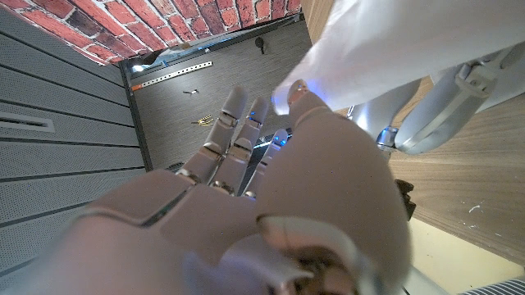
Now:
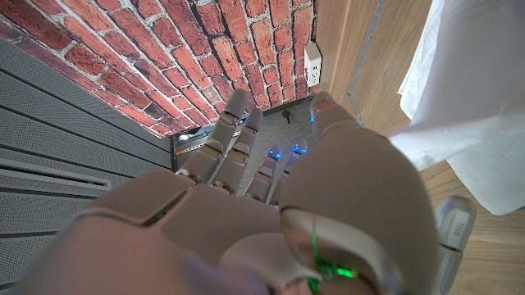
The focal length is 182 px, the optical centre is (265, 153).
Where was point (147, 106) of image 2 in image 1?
[69, 15]
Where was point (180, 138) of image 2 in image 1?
[134, 69]
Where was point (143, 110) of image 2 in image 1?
[65, 20]
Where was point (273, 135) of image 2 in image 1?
[245, 68]
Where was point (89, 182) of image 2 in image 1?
[20, 122]
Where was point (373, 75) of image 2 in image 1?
out of view
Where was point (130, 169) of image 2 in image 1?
[75, 106]
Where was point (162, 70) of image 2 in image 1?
out of view
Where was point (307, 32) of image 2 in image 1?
out of view
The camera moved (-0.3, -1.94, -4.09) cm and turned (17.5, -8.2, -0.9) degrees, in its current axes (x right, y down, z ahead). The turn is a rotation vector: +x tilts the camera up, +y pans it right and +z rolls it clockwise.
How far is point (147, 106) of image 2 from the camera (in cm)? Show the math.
Same point in image 1: (69, 15)
Lens distortion: small, but non-square pixels can throw off triangulation
Estimated depth ≈ 78.6 cm
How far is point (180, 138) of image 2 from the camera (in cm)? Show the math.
Same point in image 1: (134, 69)
Lens distortion: small, but non-square pixels can throw off triangulation
Estimated depth ≈ 239.3 cm
